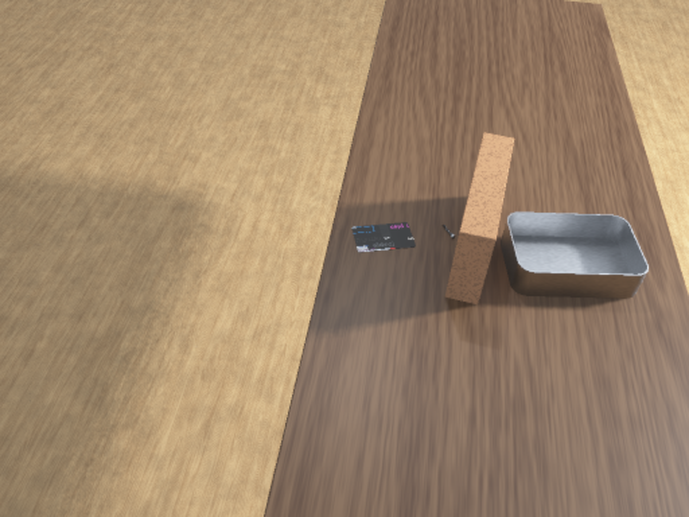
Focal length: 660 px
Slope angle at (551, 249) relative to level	0 deg
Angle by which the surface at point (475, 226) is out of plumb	89 deg
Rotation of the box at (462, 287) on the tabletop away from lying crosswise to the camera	74 deg
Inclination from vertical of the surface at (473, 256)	0 deg
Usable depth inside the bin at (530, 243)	4 centimetres
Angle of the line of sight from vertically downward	45 deg
